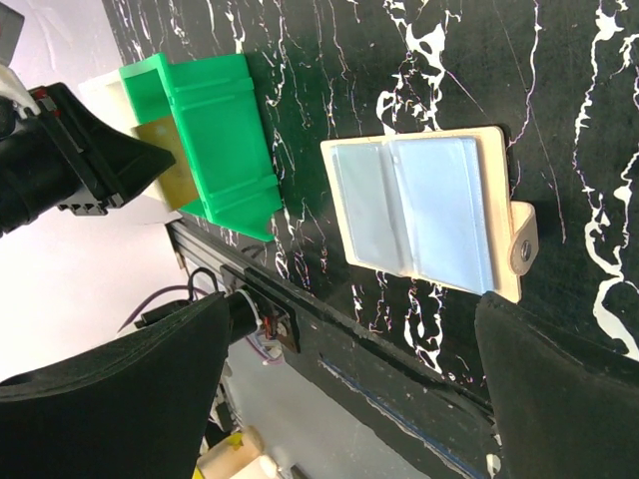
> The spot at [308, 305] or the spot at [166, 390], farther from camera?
I think the spot at [308, 305].
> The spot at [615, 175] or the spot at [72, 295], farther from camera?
I think the spot at [72, 295].
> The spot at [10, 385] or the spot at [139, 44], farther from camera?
I think the spot at [139, 44].
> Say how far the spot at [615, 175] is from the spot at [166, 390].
Somewhere around 7.6in.
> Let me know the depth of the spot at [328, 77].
Close to 12.2in.
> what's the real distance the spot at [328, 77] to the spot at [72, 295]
About 26.3in, straight-line.
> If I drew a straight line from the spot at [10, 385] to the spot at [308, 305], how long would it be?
Around 16.8in.
